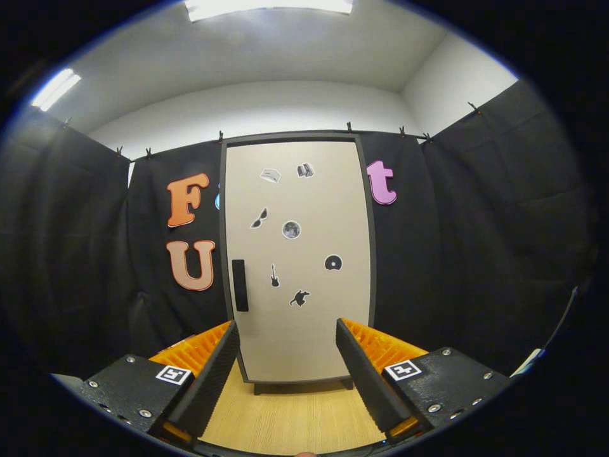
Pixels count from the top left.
sensor-to-spot at pixel (311, 293) distance:
19 in
the black vertical handle at (240, 284)/the spot at pixel (397, 256) farther from lens:
the spot at pixel (397, 256)
the black vertical handle at (240, 284) → the spot at pixel (261, 334) length:
7 in
the tall shoe cabinet at (297, 260) distance from lens:
19 in
Euclidean distance the tall shoe cabinet at (297, 260) to the spot at pixel (172, 249):
33 in
closest between the spot at pixel (419, 110) and the spot at pixel (261, 334):
the spot at pixel (261, 334)
closer: the spot at pixel (306, 155) or the spot at pixel (195, 159):
the spot at pixel (306, 155)
